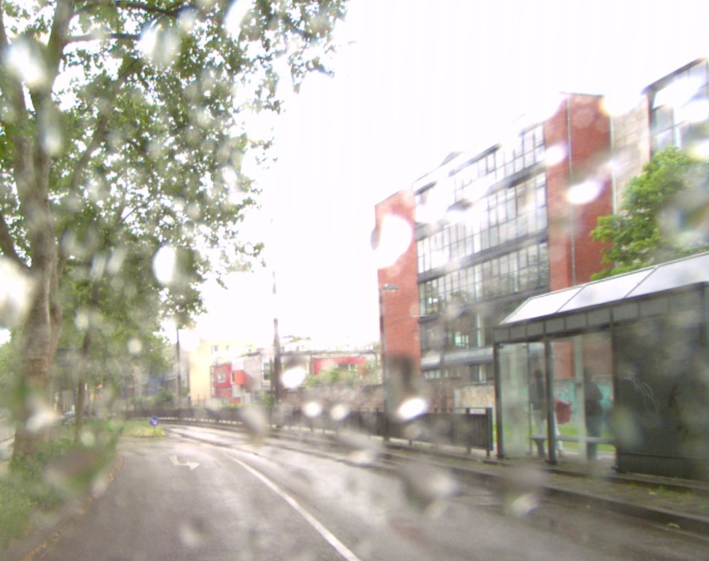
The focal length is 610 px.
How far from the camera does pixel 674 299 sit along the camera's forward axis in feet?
31.1

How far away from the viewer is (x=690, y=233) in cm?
2941

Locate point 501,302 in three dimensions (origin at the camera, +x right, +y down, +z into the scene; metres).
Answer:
(8.47, 1.68, 41.75)

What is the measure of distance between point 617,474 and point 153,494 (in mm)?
7464

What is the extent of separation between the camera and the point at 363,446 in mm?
18530

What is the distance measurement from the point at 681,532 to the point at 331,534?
3.76 meters

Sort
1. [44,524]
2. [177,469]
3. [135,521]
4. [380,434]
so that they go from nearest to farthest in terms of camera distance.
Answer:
1. [44,524]
2. [135,521]
3. [177,469]
4. [380,434]

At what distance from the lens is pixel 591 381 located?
1184 cm

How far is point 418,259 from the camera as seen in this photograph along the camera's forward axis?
50100mm

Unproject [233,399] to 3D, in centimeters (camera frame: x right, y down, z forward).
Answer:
(-1400, 1316, 6714)

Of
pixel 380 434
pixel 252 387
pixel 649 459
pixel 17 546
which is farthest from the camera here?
pixel 252 387

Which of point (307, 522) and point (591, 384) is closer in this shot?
point (307, 522)

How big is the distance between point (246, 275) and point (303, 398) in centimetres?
3440

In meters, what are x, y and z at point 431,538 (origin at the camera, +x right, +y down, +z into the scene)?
(0.89, 3.05, 7.22)

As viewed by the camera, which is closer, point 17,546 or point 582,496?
point 17,546

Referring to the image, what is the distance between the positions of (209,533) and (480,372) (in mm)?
37329

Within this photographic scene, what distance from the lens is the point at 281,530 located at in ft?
24.3

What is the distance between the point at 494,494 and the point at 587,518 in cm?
237

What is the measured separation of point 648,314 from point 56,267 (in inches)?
388

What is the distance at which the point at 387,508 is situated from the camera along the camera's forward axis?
9.11 m

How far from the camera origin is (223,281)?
62.7ft

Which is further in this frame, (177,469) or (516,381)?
(177,469)

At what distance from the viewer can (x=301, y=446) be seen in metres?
21.1
